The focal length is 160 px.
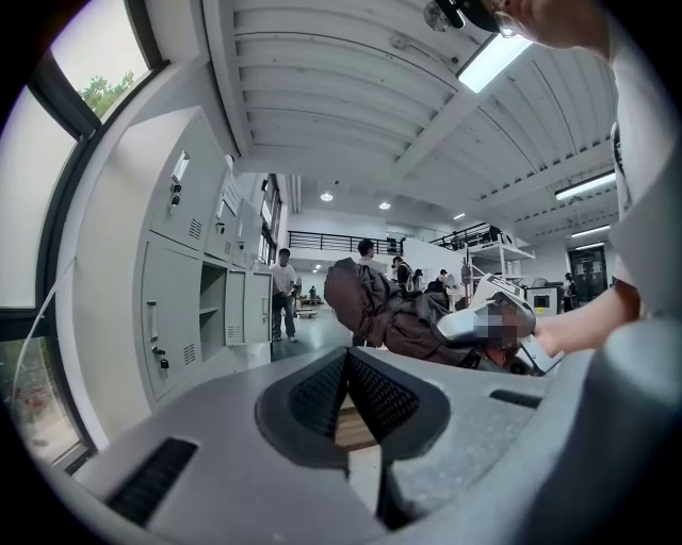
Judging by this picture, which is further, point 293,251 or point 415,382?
point 293,251

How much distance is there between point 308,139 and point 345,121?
1.556 feet

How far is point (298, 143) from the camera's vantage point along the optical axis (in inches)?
60.17

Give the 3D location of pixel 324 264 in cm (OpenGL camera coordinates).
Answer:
(-69.4, 23.5, -588.8)

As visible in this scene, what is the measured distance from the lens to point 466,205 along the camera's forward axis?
2.290 meters

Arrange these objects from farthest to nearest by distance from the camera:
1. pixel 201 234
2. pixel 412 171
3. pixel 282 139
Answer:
1. pixel 412 171
2. pixel 282 139
3. pixel 201 234

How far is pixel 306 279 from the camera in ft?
18.770

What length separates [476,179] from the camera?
1817mm

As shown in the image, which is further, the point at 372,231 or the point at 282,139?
the point at 372,231

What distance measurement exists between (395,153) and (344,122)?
724 mm

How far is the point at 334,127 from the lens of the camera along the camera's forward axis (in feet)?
4.364

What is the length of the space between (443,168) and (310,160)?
176.5 centimetres

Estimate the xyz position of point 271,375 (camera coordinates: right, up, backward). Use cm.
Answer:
(-3.6, -5.2, -6.8)

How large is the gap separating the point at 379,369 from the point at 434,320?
9.7cm

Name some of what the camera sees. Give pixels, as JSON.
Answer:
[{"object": "umbrella", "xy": [376, 306]}]

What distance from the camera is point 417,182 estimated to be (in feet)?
6.508

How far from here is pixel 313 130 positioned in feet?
4.475

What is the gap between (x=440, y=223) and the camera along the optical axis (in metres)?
5.353
